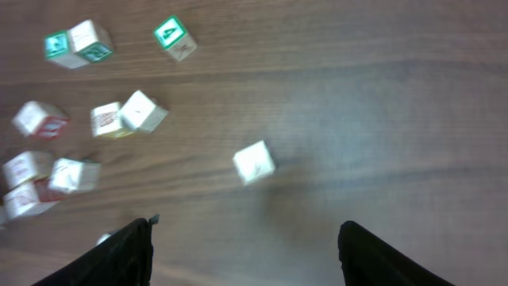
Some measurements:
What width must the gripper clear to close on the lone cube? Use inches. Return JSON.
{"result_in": 1.4}
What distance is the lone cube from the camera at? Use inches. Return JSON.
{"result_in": 9.3}
